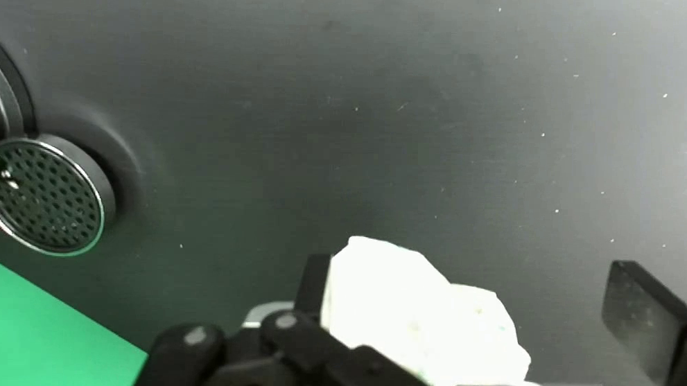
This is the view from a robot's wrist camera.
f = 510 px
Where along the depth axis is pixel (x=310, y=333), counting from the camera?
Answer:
Its depth is about 110 millimetres.
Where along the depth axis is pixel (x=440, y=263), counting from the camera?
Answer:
Its depth is about 372 millimetres.
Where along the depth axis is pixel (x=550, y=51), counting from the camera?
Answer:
Its depth is about 297 millimetres.
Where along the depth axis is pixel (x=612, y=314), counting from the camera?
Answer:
Its depth is about 149 millimetres.
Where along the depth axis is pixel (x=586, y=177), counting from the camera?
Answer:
Its depth is about 324 millimetres.
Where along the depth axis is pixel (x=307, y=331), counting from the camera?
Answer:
Its depth is about 111 millimetres.
